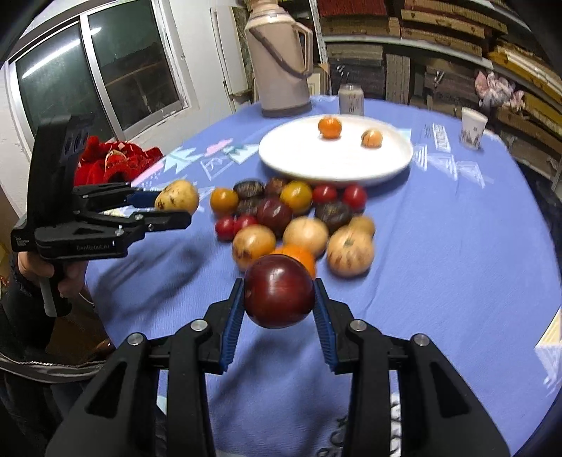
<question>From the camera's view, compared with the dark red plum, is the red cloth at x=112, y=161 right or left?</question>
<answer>Left.</answer>
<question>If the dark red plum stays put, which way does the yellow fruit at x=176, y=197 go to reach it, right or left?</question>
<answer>Right.</answer>
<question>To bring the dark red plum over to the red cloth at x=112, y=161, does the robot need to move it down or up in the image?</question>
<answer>Up.</answer>
